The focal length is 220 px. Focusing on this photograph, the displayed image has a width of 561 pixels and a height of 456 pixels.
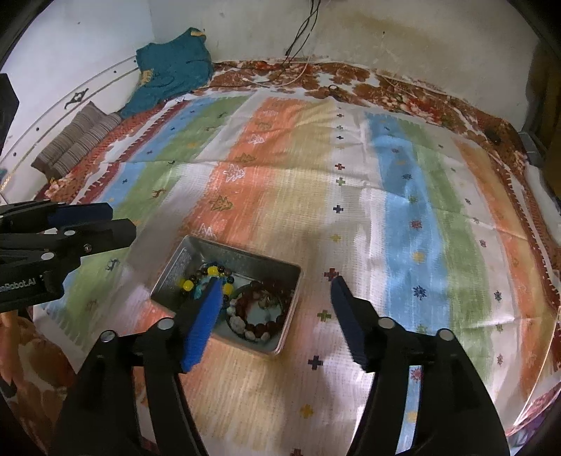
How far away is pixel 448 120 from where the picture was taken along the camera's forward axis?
56.2 cm

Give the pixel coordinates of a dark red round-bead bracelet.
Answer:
(260, 315)

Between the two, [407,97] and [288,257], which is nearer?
[288,257]

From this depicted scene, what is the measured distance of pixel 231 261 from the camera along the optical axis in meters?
0.243

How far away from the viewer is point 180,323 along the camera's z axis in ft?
0.247

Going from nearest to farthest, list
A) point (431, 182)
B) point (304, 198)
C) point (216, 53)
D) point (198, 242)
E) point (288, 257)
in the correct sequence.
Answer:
point (198, 242), point (288, 257), point (304, 198), point (431, 182), point (216, 53)

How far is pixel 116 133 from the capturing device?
552 millimetres

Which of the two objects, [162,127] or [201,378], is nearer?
[201,378]

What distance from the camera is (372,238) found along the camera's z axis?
294 millimetres

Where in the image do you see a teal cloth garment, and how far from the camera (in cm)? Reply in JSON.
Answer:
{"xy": [171, 69], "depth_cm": 67.9}

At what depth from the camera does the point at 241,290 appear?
25.2cm

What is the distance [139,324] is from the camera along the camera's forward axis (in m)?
0.214

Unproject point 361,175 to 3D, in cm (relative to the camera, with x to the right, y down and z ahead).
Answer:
(15.2, -10.1, 37.5)

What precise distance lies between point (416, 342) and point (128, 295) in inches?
12.48

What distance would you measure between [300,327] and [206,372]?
119mm

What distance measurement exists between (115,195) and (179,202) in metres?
0.188

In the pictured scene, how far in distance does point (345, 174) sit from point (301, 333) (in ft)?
0.930

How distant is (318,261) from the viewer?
0.279m

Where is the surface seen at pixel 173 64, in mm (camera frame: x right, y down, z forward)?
(-497, -768, 687)
